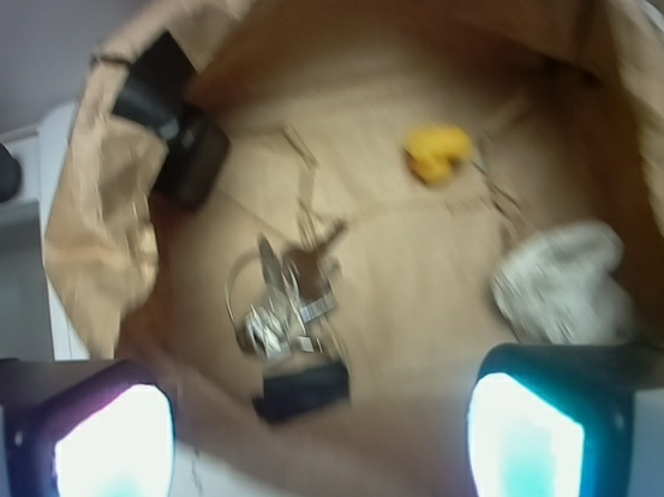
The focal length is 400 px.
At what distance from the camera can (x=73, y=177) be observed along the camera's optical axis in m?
0.136

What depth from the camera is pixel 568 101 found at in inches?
8.70

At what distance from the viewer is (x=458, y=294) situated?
0.228 m

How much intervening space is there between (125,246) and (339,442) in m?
0.159

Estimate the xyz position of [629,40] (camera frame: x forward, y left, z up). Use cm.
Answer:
(12.7, -10.0, 6.9)

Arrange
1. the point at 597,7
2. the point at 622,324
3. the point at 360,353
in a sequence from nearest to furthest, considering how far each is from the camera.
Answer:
the point at 597,7, the point at 622,324, the point at 360,353

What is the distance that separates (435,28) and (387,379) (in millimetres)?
194

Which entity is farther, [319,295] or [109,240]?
[319,295]

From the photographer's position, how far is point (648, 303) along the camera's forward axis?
0.575 feet

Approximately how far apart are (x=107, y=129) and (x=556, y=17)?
0.586 ft

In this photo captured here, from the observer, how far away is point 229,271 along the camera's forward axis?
233 millimetres

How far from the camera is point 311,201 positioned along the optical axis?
0.772 feet

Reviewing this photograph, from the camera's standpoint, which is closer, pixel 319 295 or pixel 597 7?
pixel 597 7

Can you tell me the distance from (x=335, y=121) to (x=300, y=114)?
2.2 centimetres

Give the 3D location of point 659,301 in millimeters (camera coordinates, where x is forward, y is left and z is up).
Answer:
(167, -140, -23)

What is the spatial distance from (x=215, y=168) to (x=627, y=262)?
218 millimetres

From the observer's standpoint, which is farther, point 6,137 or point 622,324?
point 6,137

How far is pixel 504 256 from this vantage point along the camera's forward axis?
227mm

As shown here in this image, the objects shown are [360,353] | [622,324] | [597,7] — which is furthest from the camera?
[360,353]

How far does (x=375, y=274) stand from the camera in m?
0.231

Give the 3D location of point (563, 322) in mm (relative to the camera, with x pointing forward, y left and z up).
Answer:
(190, -110, -35)

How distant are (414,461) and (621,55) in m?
0.212

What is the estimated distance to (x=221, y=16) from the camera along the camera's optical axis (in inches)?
5.96
